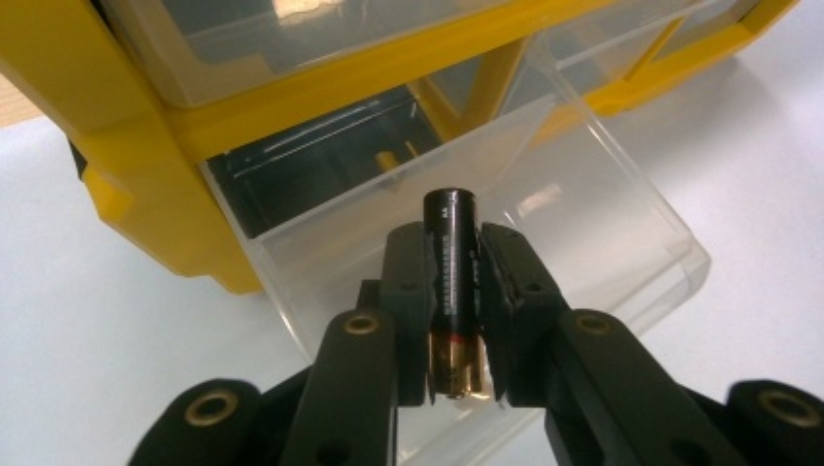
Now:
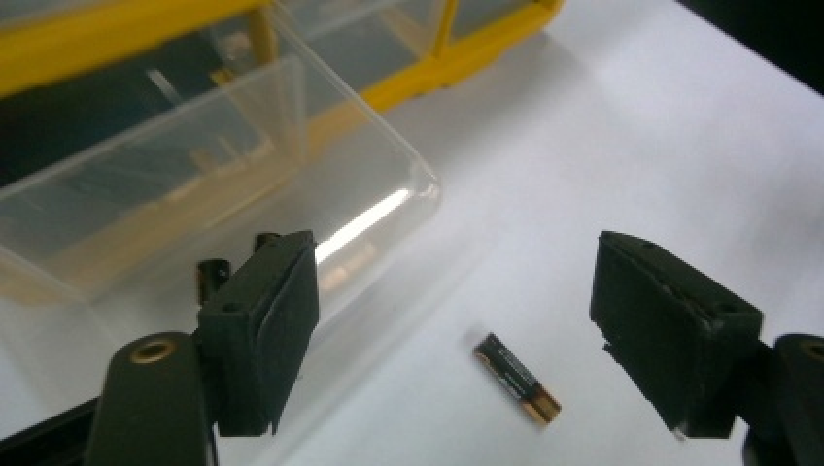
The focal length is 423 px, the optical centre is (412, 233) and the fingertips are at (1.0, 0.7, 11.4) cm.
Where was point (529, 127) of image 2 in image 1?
[708, 164]
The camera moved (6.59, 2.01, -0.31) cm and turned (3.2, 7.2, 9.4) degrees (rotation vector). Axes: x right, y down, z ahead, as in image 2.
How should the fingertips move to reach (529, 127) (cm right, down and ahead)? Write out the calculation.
Same point in image 1: (708, 164)
Lens distortion: small
Without the rotation = (708, 164) rotated by (-3.2, -7.2, -9.4) degrees = (621, 153)
Shift in x = 621 - 529 = 92 px
Pixels from centre = 621 - 412 = 209 px
Depth = (focal length · move right - pixels from centre · move ahead) / shift = (423 · 6.59 - 209 · (-0.31)) / 92 = (2787.57 - (-64.79)) / 92 = 2852.36 / 92 = 31.0 cm
Right of the camera = (x - centre x) · depth / focal length = (529 - 412) · 31.0 / 423 = 8.6 cm
Down from the camera = (y - centre y) · depth / focal length = (127 - 233) · 31.0 / 423 = -7.8 cm
Offset = (right, down, depth) - fingertips = (8.6, -7.8, 31.0) - (1.0, 0.7, 11.4) = (7.6, -8.5, 19.6) cm
Between the fingers? no
